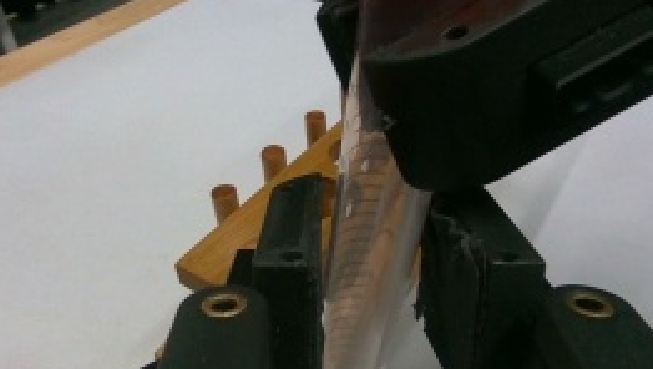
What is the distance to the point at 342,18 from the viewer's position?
8.6 cm

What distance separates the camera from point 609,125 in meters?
0.367

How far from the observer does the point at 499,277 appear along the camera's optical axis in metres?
0.072

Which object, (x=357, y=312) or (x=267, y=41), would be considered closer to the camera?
(x=357, y=312)

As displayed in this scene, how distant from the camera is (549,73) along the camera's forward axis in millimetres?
68

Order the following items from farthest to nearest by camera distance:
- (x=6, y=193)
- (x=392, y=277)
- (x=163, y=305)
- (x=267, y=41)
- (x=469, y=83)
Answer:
1. (x=267, y=41)
2. (x=6, y=193)
3. (x=163, y=305)
4. (x=392, y=277)
5. (x=469, y=83)

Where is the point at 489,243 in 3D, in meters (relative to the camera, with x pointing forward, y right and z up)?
(0.076, 0.023, -0.008)

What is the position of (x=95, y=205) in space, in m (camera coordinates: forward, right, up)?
(0.308, -0.132, -0.012)

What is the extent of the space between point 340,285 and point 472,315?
24mm

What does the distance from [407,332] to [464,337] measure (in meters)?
0.165

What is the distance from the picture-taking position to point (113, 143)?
35.6cm

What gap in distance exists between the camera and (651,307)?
0.806 feet

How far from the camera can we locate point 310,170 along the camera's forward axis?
0.189 meters

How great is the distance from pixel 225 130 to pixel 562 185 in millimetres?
215

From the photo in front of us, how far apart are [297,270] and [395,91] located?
1.07 inches

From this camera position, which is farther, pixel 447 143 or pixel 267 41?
pixel 267 41

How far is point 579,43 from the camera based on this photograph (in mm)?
70
